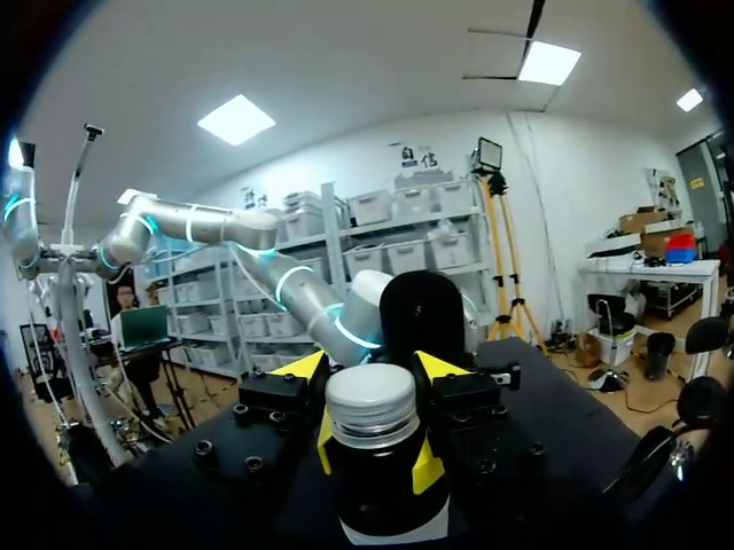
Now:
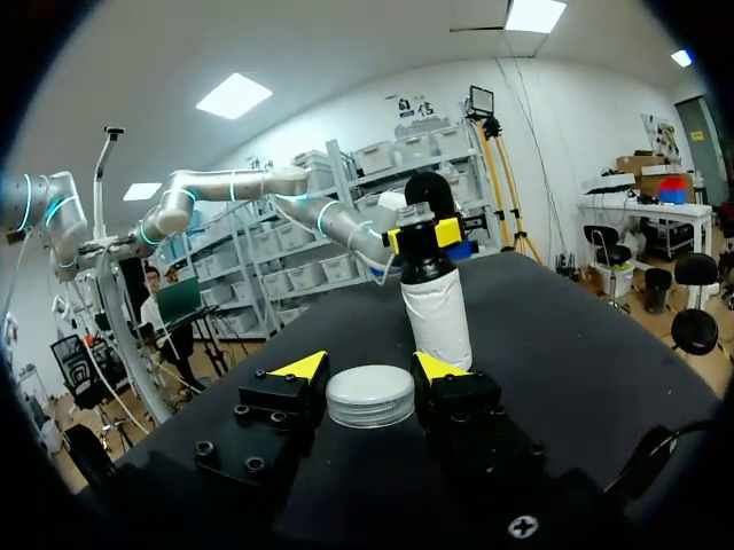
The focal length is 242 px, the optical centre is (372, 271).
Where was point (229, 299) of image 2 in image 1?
[206, 330]
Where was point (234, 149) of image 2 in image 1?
[231, 176]
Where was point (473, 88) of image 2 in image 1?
[482, 140]
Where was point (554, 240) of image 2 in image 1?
[552, 305]
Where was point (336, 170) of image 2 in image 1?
[328, 216]
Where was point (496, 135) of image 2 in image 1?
[500, 193]
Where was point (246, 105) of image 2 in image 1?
[248, 133]
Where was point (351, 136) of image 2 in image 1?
[350, 181]
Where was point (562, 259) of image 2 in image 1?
[558, 325]
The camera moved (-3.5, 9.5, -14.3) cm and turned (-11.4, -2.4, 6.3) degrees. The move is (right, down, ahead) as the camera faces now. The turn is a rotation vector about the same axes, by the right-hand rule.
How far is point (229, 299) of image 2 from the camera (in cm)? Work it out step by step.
Match in image 1: (206, 330)
Lens distortion: too large to triangulate
Depth ≈ 276.8 cm
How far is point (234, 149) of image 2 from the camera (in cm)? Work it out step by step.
Match in image 1: (231, 176)
Lens distortion: too large to triangulate
Depth ≈ 270.8 cm
